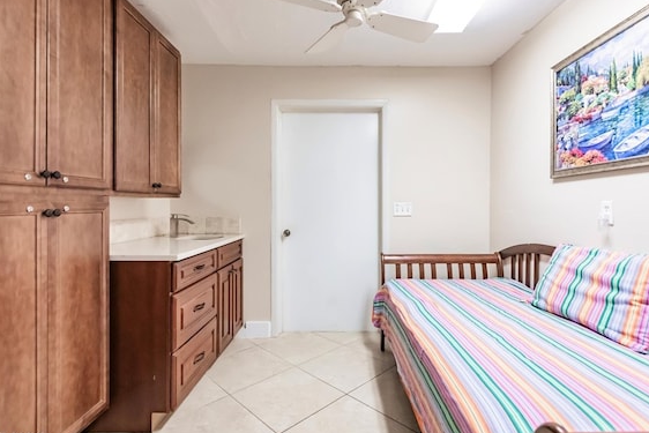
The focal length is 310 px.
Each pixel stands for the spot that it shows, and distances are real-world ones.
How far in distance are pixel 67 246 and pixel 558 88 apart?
2.71 meters

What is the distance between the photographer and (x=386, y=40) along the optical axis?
217cm

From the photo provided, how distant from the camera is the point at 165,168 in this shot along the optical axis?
87.9 inches

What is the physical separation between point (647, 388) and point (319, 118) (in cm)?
256

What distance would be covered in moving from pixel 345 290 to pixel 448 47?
2.19 metres

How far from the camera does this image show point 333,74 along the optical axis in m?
2.64

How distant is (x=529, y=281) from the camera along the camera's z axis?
208cm

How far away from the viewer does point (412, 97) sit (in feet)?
8.66

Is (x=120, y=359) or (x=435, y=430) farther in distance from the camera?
(x=120, y=359)

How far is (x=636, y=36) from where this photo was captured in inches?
49.4

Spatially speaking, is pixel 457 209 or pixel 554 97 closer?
pixel 554 97

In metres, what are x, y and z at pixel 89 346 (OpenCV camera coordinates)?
(-1.11, 0.62, 1.53)

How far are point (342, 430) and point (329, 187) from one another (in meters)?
1.81

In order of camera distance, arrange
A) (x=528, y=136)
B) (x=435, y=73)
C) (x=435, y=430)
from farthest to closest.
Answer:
(x=435, y=73) → (x=528, y=136) → (x=435, y=430)

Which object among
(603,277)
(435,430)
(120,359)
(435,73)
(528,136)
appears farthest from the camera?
(435,73)

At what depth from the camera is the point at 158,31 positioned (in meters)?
2.11

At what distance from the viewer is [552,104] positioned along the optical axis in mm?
1814

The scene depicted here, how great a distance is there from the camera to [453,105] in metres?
2.63

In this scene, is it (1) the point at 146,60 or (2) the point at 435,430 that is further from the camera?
(1) the point at 146,60

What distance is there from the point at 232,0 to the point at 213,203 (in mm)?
1555

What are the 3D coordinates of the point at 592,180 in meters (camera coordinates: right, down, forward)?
(1.43, -0.19, 1.56)

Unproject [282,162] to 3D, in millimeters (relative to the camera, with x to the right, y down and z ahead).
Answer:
(-375, -500, 2790)

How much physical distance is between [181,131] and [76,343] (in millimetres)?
1797
